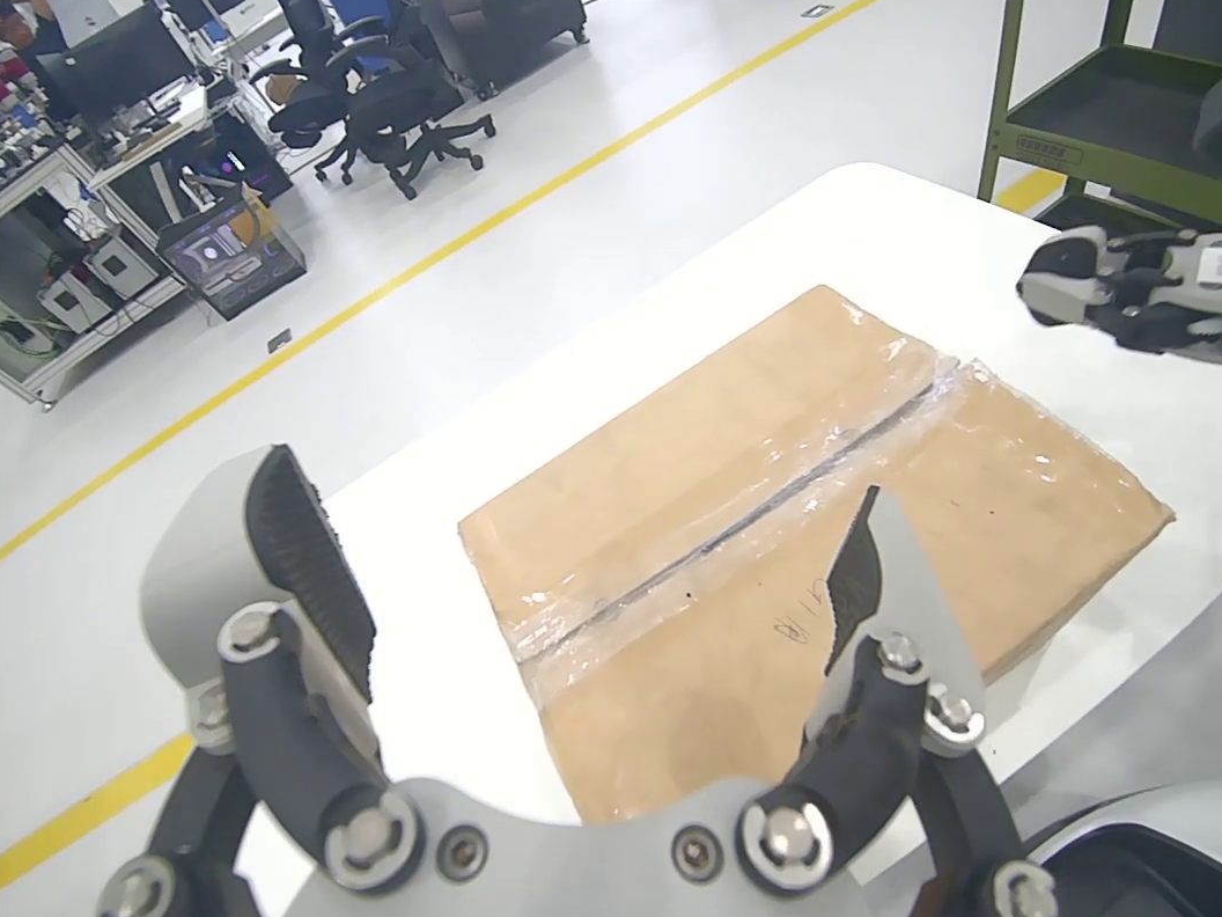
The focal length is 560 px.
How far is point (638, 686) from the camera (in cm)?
27.4
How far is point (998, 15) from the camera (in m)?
2.08
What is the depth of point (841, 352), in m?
0.35
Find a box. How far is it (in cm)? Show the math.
Location: (650, 574)
Endpoints: (542, 719), (1028, 401)
Size in pixels = √((1028 − 542)² + (719 − 401)²) = 581 px
Physical size ≈ 31.5 cm
Distance from the camera = focal length × physical size / size in pixels = 560 × 31.5 / 581 = 30.4 cm
